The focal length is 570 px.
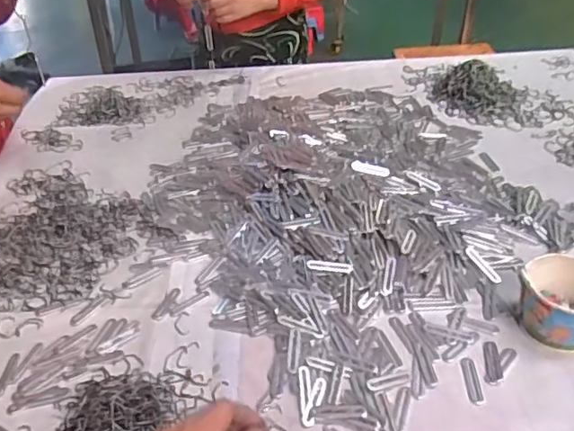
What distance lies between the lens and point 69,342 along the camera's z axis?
70.2 cm

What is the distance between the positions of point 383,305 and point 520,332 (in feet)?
0.522

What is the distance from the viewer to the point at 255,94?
124.5 cm

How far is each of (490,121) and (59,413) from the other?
89.5 centimetres

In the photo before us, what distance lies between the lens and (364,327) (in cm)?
71.6

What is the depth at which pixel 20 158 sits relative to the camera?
106.3cm

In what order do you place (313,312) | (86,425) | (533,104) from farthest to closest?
(533,104), (313,312), (86,425)

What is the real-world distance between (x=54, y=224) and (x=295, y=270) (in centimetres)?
39.5

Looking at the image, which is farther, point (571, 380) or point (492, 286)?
point (492, 286)

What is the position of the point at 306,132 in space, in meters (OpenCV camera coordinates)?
(0.034, -0.145, 1.011)

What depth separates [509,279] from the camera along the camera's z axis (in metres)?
0.770

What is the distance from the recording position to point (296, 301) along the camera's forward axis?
0.737m

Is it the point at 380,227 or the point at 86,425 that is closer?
the point at 86,425

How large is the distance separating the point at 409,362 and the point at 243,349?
19.1 cm

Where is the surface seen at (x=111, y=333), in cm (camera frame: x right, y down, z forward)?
(-22.1, 14.8, 71.3)

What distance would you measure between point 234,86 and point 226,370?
773mm

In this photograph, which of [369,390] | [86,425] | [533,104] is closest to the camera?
[86,425]

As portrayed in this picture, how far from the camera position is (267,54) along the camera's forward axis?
1.420 m

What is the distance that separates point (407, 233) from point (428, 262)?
0.059 meters

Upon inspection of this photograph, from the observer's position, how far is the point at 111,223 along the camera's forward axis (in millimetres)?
890

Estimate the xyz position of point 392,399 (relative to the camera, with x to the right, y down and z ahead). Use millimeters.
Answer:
(111, 196, 631)

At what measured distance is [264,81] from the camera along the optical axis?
51.26 inches
